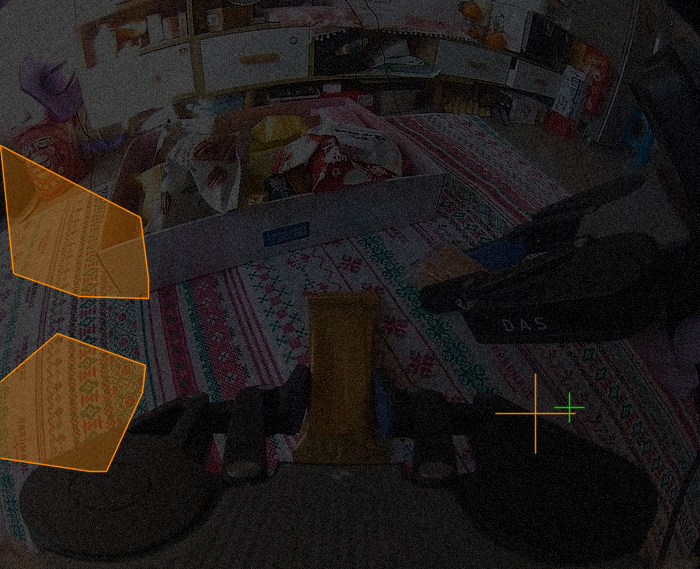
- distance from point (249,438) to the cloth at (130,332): 6.3 inches
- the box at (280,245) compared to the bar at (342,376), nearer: the bar
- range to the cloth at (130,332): 7.2 inches
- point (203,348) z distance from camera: 7.0 inches
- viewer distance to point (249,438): 2.8 inches
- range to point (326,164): 7.6 inches
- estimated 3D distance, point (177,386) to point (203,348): 1.1 inches
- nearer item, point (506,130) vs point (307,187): point (307,187)
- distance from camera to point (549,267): 4.5 inches
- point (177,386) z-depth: 6.4 inches
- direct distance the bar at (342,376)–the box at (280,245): 4.2 inches
